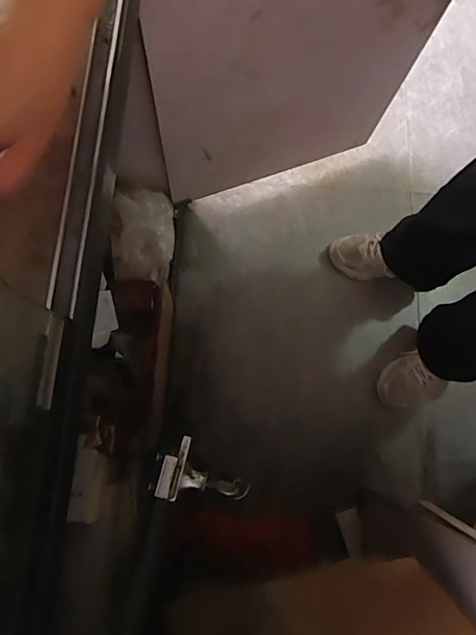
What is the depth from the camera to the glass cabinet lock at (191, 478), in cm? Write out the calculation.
Edge pixels: (154, 487), (250, 487)
Actual span across the view ≈ 7.5 cm
Apparent span = 250 − 154 = 96 px
Focal length ≈ 430 px
Depth = focal length × actual span / apparent span = 430 × 7.5 / 96 = 33.6 cm
